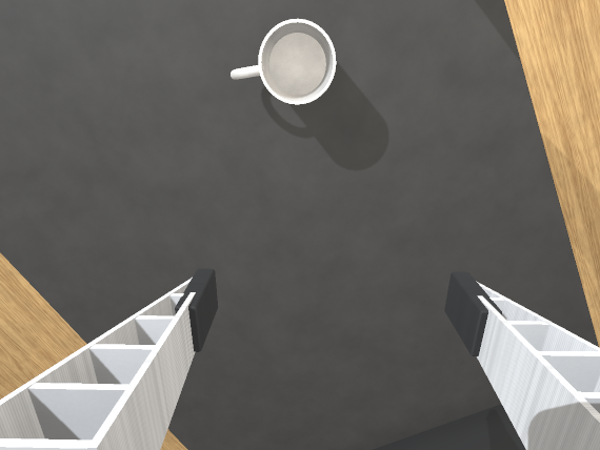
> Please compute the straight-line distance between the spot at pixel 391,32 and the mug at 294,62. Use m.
0.122
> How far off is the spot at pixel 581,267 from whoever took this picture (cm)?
130.9
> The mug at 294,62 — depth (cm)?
47.9
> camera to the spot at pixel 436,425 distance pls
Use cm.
71.6
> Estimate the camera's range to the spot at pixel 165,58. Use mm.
481
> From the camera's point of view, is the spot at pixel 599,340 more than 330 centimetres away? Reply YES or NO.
NO
